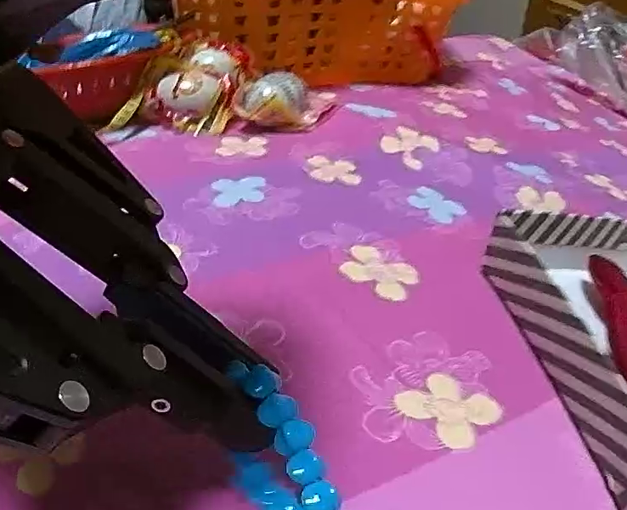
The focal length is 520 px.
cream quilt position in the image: Can't see any cream quilt.
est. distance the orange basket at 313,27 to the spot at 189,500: 45.0 cm.
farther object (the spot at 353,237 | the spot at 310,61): The spot at 310,61.
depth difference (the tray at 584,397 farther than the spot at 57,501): 3.9 cm.
